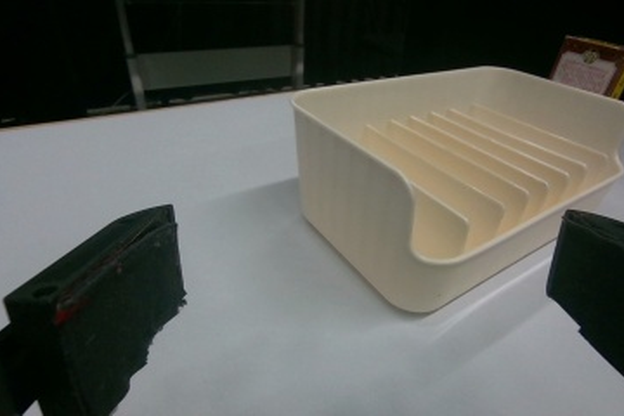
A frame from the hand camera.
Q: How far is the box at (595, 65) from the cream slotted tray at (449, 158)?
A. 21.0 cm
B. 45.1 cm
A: A
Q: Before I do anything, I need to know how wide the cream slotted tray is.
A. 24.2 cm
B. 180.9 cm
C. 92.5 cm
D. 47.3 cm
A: A
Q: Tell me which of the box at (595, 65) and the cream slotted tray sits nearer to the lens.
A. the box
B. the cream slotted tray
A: B
